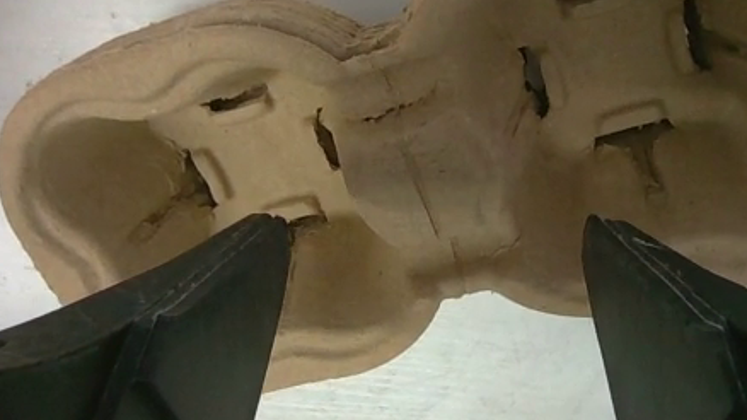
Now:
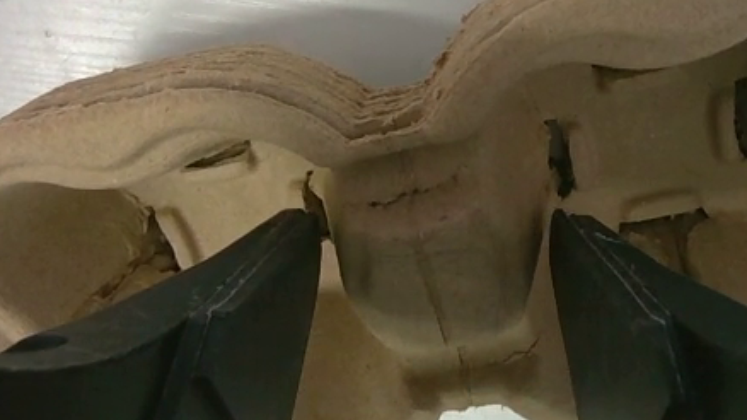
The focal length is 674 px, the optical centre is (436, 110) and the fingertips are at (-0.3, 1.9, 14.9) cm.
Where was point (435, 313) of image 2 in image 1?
[426, 210]
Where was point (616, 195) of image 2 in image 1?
[588, 112]
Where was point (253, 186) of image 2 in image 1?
[272, 125]
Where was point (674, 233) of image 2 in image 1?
[642, 141]
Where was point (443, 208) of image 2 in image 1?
[423, 116]
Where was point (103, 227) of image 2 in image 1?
[147, 166]
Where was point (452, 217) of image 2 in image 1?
[431, 122]
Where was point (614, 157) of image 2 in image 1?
[583, 77]
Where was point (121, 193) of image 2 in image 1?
[161, 137]
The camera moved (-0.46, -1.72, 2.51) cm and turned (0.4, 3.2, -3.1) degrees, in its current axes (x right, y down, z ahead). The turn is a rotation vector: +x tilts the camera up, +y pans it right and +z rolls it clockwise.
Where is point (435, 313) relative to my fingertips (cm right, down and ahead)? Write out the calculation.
In image 1: (426, 210)
Lens distortion: small
With the camera's turn undone = (426, 210) rotated by (-0.4, -3.2, 3.1) degrees = (383, 213)
Disparity in y = 213 − 313 = -100 px
Pixels from centre = 213 − 110 = 103 px
Depth = (focal length × move down − pixels from centre × move ahead) / disparity = (674 × (-1.72) − 103 × 2.51) / (-100) = (-1159.28 − 258.53) / (-100) = -1417.81 / (-100) = 14.2 cm
Right of the camera = (x − centre x) × depth / focal length = (435 − 436) × 14.2 / 674 = 0.0 cm
Down from the camera = (y − centre y) × depth / focal length = (313 − 110) × 14.2 / 674 = 4.3 cm
From the fingertips = (right, down, depth) − fingertips = (0.0, 4.3, 14.2) − (-0.3, 1.9, 14.9) = (0.3, 2.4, -0.7) cm
Is that point where the fingertips would close? maybe
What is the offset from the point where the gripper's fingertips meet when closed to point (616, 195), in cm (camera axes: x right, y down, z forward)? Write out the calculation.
In image 1: (588, 112)
Lens distortion: small
With the camera's turn undone = (588, 112) rotated by (-0.4, -3.2, 3.1) degrees = (548, 124)
Disparity in y = 124 − 195 = -71 px
Pixels from centre = 124 − 110 = 14 px
Depth = (focal length × move down − pixels from centre × move ahead) / disparity = (674 × (-1.72) − 14 × 2.51) / (-71) = (-1159.28 − 35.14) / (-71) = -1194.42 / (-71) = 16.8 cm
Right of the camera = (x − centre x) × depth / focal length = (616 − 436) × 16.8 / 674 = 4.5 cm
Down from the camera = (y − centre y) × depth / focal length = (195 − 110) × 16.8 / 674 = 2.1 cm
From the fingertips = (right, down, depth) − fingertips = (4.5, 2.1, 16.8) − (-0.3, 1.9, 14.9) = (4.8, 0.2, 1.9) cm
Is that point where the fingertips would close? maybe
